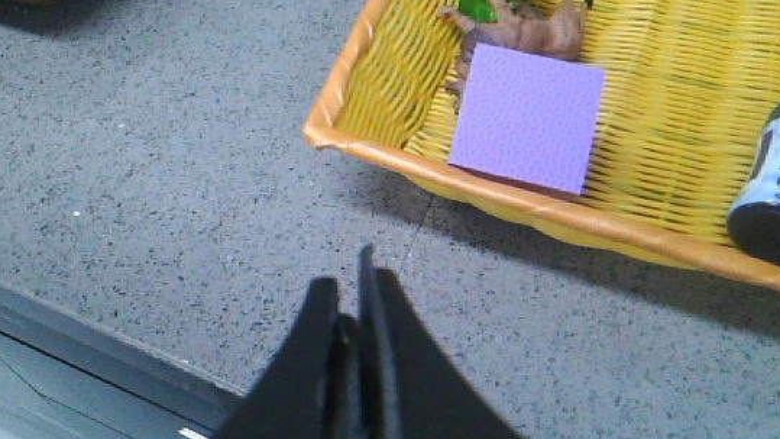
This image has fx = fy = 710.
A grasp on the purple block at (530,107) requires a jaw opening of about 0.059 metres.
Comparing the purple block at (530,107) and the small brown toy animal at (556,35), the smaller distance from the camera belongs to the purple block.
